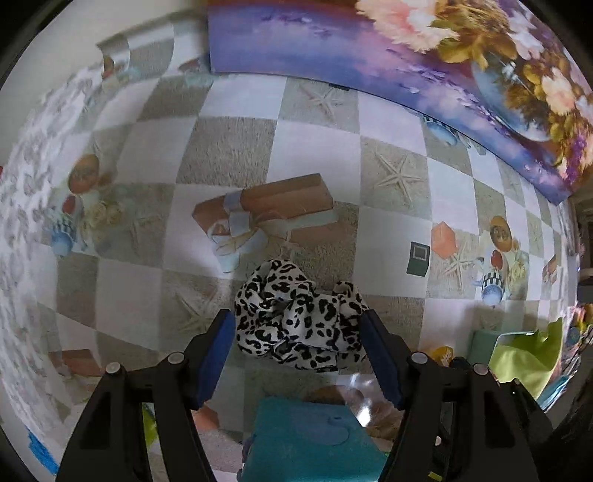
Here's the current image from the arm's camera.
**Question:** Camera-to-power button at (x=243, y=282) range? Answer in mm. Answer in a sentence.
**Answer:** I can't answer that: there isn't a power button in the photo.

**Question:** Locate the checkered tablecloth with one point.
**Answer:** (x=230, y=148)

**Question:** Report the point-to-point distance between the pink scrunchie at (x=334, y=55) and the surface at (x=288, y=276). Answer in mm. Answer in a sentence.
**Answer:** I can't answer that: there isn't a pink scrunchie in the photo.

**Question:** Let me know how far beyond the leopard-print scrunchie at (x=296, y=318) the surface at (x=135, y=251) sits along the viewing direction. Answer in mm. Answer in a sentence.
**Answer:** It's 23 mm deeper.

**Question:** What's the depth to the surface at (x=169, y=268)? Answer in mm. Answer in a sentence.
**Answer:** Its depth is about 141 mm.

